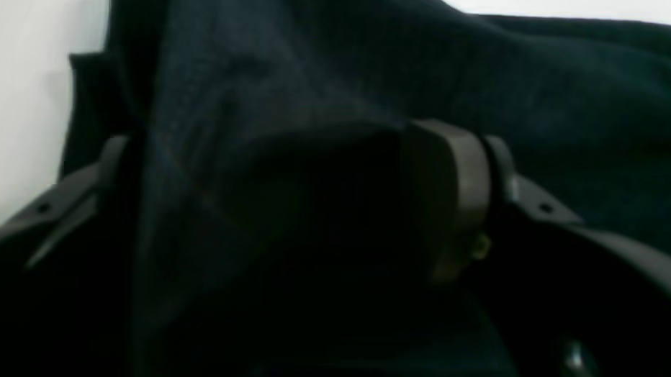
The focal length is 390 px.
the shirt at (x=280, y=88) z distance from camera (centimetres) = 11
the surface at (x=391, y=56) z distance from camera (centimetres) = 12
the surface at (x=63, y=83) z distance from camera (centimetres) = 13
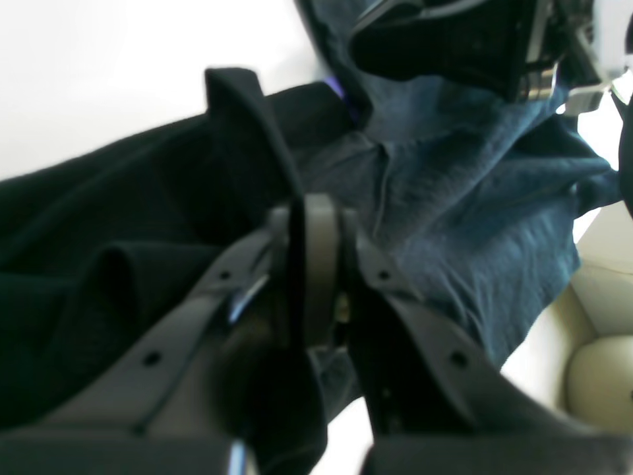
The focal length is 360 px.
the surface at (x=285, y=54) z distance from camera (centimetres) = 21
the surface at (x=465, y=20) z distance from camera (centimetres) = 17
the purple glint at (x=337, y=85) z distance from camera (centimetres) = 22
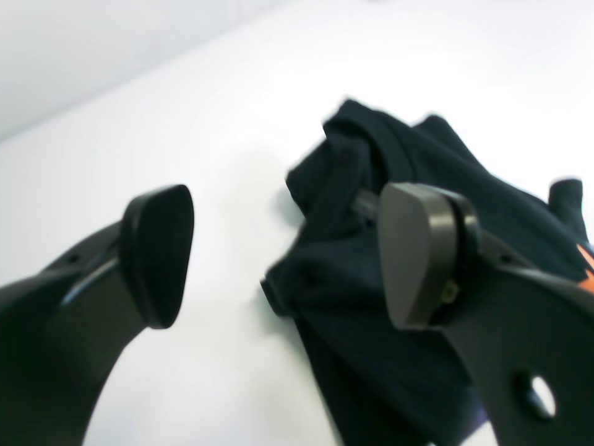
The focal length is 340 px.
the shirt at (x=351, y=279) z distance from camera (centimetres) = 23
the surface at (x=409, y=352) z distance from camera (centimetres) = 22
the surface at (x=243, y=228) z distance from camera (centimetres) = 31
